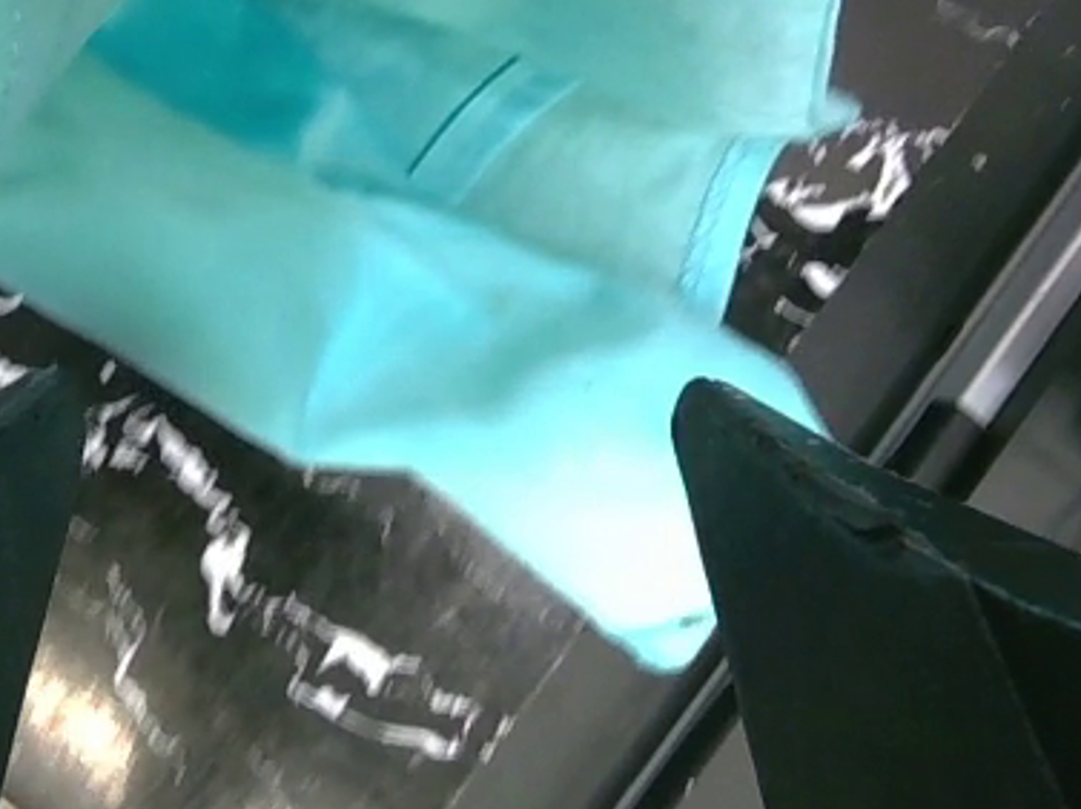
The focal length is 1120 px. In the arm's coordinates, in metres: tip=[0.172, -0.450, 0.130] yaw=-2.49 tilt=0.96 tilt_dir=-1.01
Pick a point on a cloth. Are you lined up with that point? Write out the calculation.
Cloth: pixel (296, 21)
Where the gripper would land, going straight down: (318, 385)
Error right in the picture ≈ -0.008 m
Error up in the picture ≈ 0.082 m
Picture right, in the arm's axes = (cos(yaw), sin(yaw)) = (cos(-2.49), sin(-2.49)) = (-0.795, -0.606)
Picture up, in the arm's axes = (-sin(yaw), cos(yaw)) = (0.606, -0.795)
Move = error right × picture right + error up × picture up = -0.008 × (-0.795, -0.606) + 0.082 × (0.606, -0.795) = (0.056, -0.060) m
Target = tip + move = (0.172, -0.450) + (0.056, -0.060) = (0.228, -0.510) m
Distance to move = √(0.056² + (-0.060)²) = 0.082 m
Lined up (within 0.02 m)? 0.082 ≥ 0.02, so no
